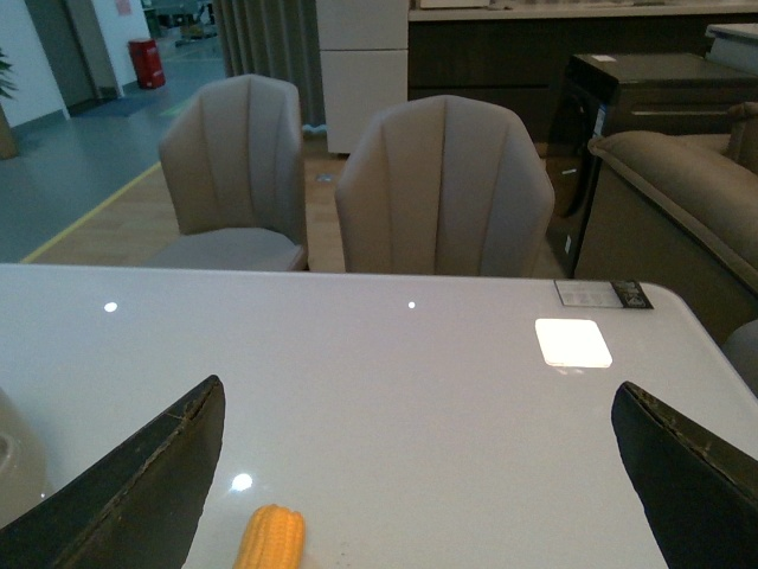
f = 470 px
- Horizontal alignment with the corn requires moving which way, left or right?
- The corn? left.
- What is the forward (approach-axis) distance from the jaw tips to the corn, in inches? No need to be exact.
- I'd say 6 inches.
